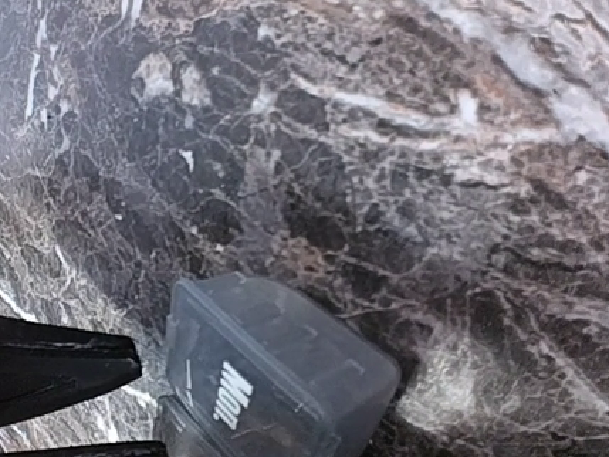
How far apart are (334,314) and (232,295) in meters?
0.02

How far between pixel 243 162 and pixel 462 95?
0.151 ft

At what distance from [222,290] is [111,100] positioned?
2.72 inches

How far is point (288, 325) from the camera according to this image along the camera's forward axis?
0.08 meters

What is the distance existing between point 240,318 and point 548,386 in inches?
2.04

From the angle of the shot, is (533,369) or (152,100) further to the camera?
(152,100)

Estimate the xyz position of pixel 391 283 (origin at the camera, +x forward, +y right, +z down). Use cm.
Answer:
(8.3, 1.5, 0.9)

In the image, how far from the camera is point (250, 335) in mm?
75

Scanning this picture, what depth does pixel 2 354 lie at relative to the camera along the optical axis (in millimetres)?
89

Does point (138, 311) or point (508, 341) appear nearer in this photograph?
point (508, 341)

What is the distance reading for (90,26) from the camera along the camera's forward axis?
120 mm

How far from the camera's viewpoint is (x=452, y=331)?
0.08 meters

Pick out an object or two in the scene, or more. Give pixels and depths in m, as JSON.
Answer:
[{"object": "box", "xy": [269, 410], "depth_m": 0.072}]

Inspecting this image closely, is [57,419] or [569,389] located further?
[57,419]

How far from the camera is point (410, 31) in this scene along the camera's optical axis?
0.233 feet

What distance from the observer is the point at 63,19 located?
0.13 m

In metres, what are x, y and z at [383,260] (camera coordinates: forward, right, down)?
(0.083, 0.014, 0.005)

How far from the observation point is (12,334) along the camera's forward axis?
92 mm
